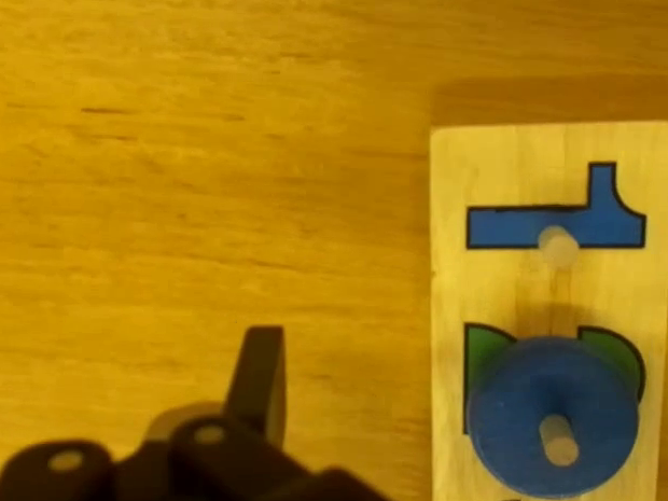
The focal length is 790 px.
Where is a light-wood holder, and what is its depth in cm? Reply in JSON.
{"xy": [498, 295], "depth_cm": 18.6}
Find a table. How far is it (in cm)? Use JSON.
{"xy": [45, 199], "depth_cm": 19.8}
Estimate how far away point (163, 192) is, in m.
0.194
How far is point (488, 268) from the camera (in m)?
0.185
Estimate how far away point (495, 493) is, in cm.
19.5
